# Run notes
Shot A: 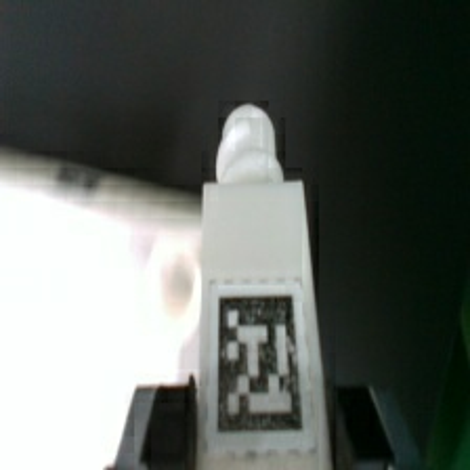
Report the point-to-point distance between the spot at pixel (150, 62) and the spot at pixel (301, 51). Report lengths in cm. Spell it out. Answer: nine centimetres
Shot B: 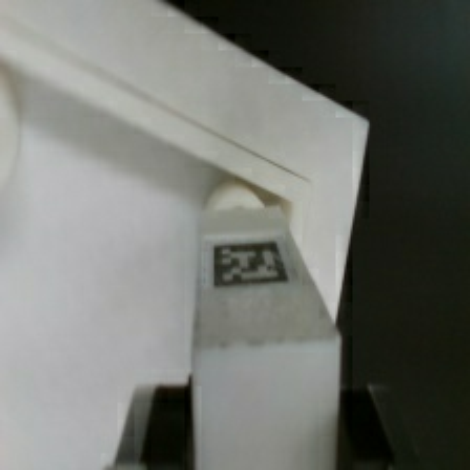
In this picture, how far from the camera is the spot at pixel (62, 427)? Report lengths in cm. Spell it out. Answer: sixteen centimetres
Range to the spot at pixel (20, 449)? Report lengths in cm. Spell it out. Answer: sixteen centimetres
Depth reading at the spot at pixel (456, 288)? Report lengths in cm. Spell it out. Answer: eighteen centimetres
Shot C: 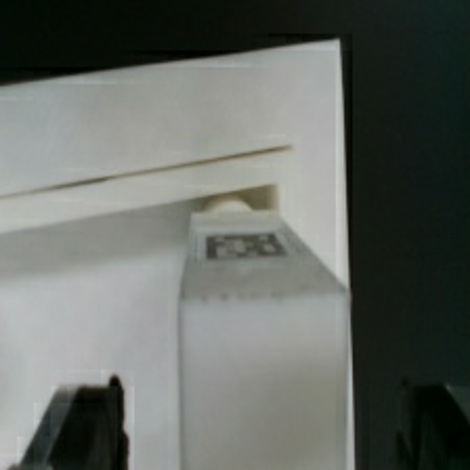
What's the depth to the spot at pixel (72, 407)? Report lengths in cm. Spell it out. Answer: seven centimetres
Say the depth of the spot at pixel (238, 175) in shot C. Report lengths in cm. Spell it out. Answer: twelve centimetres
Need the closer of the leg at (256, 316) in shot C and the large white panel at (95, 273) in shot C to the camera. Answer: the leg
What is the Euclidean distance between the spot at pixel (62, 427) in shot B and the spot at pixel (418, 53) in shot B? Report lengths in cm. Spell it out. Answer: twenty centimetres
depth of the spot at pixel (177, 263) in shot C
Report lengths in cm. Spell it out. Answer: fourteen centimetres
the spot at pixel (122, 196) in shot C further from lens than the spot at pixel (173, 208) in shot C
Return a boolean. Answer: false
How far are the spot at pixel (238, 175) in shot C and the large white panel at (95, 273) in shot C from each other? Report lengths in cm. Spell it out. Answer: seven centimetres
